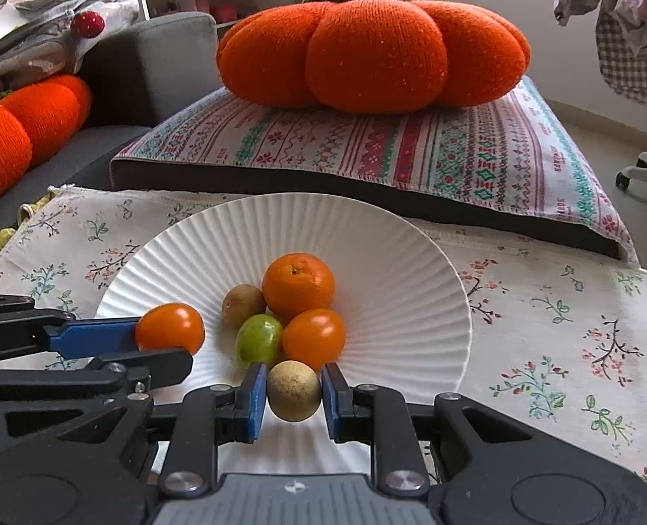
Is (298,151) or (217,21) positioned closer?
(298,151)

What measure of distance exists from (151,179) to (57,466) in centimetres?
37.6

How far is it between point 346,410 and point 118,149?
1.674 feet

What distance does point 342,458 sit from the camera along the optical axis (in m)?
0.137

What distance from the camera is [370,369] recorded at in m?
0.189

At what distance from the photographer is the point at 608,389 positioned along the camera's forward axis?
0.180 m

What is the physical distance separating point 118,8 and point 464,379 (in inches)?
28.52

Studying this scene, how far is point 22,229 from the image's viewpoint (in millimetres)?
307

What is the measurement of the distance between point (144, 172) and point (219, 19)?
152.5 cm

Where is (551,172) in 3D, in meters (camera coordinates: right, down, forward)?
(0.197, -0.079, 0.274)

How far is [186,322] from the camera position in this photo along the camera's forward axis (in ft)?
0.553

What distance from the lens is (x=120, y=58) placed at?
0.449 metres

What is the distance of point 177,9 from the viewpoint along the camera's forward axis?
1.255 m

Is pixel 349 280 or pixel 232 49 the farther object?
pixel 232 49

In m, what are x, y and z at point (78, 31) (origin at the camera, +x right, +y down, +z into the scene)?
(-0.345, -0.347, 0.381)

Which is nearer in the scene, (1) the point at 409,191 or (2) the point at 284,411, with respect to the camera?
(2) the point at 284,411

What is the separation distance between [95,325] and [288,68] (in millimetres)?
268

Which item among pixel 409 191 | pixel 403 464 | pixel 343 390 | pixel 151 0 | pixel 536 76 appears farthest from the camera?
pixel 536 76

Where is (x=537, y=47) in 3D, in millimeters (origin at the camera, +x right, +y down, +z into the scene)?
(1018, -1011, 1326)

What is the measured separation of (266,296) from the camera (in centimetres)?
21.7

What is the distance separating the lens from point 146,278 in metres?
0.224

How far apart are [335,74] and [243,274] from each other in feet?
0.598

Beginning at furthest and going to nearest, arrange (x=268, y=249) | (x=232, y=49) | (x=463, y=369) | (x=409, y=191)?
(x=232, y=49), (x=409, y=191), (x=268, y=249), (x=463, y=369)
